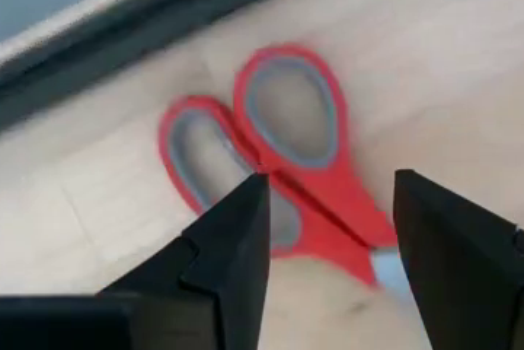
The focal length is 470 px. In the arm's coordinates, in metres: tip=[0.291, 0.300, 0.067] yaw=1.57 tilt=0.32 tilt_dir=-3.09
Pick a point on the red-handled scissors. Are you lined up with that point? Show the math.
Red-handled scissors: pixel (288, 166)
Where the gripper would land: (315, 150)
Gap right in the picture ~ -0.010 m
Gap up in the picture ~ -0.006 m
Picture right, in the arm's axes = (cos(yaw), sin(yaw)) = (cos(1.57), sin(1.57)) = (0.001, 1.000)
Picture up, in the arm's axes = (-sin(yaw), cos(yaw)) = (-1.000, 0.001)
Move = gap right * picture right + gap up * picture up = -0.010 * (0.001, 1.000) + (-0.006) * (-1.000, 0.001) = (0.006, -0.010) m
Target = tip + move = (0.291, 0.300) + (0.006, -0.010) = (0.297, 0.290) m
Distance to move = sqrt(0.006**2 + (-0.010)**2) = 0.012 m
Lined up (within 0.02 m)? 0.012 < 0.02, so yes
